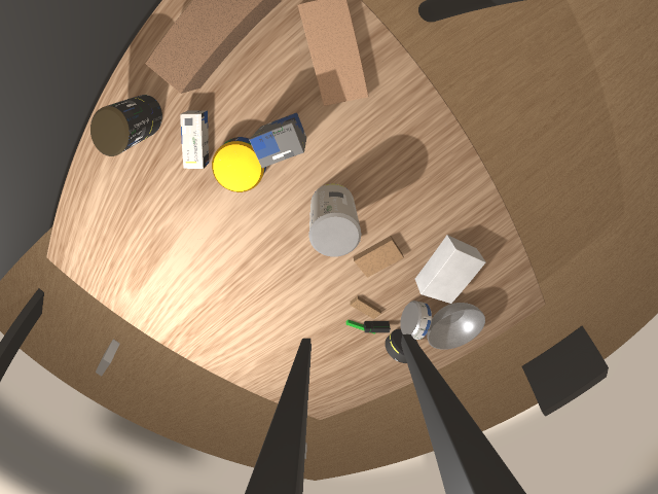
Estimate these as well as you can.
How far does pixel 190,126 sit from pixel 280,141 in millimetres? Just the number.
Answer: 156
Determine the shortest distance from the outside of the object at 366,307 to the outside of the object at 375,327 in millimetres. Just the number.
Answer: 19
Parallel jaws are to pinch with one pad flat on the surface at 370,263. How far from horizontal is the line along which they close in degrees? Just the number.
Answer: 90
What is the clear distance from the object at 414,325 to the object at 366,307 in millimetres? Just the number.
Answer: 50
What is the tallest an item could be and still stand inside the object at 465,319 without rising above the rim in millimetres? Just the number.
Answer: 53
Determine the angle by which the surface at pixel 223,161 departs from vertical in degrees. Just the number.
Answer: 90
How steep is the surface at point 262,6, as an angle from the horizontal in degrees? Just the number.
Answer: 89
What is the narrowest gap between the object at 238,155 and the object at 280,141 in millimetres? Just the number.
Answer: 10
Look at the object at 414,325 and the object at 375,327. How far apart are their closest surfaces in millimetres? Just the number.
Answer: 26
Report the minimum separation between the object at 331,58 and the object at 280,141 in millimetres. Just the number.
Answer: 42
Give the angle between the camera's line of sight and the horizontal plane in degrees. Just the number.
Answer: 55
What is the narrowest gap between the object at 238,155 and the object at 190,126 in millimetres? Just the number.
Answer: 15
